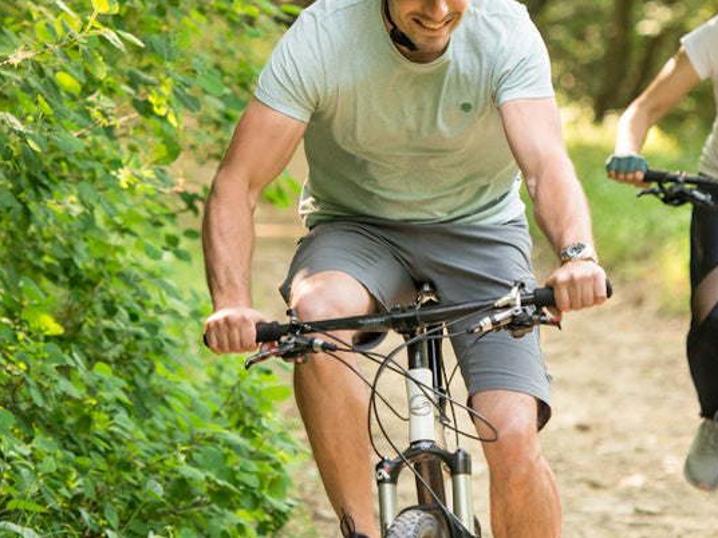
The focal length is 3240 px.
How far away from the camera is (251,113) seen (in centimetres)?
749

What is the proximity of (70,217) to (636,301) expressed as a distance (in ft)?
47.6

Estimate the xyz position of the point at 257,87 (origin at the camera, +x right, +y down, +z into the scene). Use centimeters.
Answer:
(-24, -42, 755)

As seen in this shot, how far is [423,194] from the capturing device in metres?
8.00

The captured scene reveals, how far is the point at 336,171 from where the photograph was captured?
806 centimetres

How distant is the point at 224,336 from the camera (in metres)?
6.58

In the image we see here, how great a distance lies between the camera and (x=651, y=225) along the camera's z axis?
1032 inches

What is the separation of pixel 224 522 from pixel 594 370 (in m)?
10.3

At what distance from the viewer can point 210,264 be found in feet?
23.9

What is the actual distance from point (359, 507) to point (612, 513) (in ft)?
23.4

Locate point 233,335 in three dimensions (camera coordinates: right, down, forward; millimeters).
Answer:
(-252, 134, 6570)

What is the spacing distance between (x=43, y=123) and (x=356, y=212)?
4.73 feet

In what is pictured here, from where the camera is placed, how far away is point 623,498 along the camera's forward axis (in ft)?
48.7

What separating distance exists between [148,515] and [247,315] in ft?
11.8

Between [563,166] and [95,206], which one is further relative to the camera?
[95,206]

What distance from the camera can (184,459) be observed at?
34.1 ft

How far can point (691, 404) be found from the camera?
18.5 metres

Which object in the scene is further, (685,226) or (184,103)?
(685,226)

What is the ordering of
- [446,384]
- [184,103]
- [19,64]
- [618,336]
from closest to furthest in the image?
[446,384], [19,64], [184,103], [618,336]

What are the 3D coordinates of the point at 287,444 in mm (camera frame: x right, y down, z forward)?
(-259, 639, 11829)

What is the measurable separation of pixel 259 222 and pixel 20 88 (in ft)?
79.8

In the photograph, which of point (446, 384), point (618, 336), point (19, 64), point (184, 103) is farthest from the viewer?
point (618, 336)

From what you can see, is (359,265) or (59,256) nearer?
(359,265)
